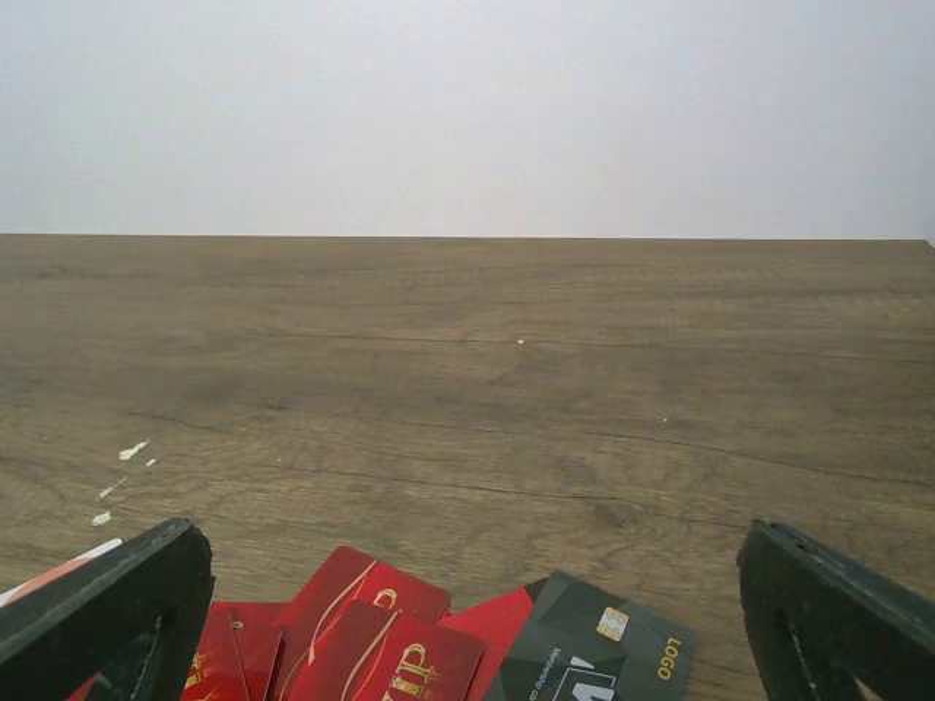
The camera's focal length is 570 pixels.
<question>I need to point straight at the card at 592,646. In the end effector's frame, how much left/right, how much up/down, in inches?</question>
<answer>You'd move 1.6 inches to the right and 4.1 inches down.</answer>
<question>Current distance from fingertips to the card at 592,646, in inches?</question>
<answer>Around 5.0 inches to the card at 592,646.</answer>
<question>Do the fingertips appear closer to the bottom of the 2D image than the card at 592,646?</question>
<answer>No.</answer>
